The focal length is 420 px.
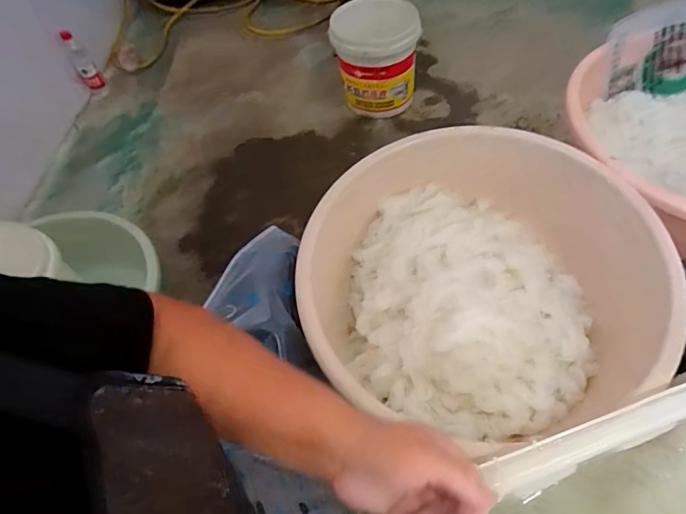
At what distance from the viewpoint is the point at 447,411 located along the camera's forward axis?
1.642 ft

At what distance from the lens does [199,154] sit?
4.396 feet

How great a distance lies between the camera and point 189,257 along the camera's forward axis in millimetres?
1131

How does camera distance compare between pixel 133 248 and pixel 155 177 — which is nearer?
pixel 133 248

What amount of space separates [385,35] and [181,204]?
2.369ft

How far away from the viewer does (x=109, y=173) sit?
1286 mm

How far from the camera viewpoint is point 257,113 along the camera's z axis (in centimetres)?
145.7

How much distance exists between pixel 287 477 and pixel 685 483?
50.0 cm

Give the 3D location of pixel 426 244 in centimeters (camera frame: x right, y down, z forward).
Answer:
(12.5, -1.8, 61.6)

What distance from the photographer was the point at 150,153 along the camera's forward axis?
133.2 cm

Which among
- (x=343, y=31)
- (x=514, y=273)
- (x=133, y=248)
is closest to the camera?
(x=514, y=273)

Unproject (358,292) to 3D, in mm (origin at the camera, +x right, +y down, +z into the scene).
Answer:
(27, 56, 666)

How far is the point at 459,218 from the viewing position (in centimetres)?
65.2

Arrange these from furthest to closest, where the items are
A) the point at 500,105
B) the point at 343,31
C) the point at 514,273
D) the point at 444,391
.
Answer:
the point at 500,105
the point at 343,31
the point at 514,273
the point at 444,391

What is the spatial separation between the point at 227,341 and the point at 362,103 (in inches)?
42.78

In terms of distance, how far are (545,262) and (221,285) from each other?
1.561ft

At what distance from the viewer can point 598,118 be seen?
72.7 cm

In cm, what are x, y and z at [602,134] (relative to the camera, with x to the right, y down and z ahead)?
(43.6, -20.6, 66.7)

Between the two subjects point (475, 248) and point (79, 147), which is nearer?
point (475, 248)

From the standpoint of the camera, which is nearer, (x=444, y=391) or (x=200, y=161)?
(x=444, y=391)

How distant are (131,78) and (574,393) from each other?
1658 mm

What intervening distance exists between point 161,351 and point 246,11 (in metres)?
1.890

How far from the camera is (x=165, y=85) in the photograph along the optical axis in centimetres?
143.3
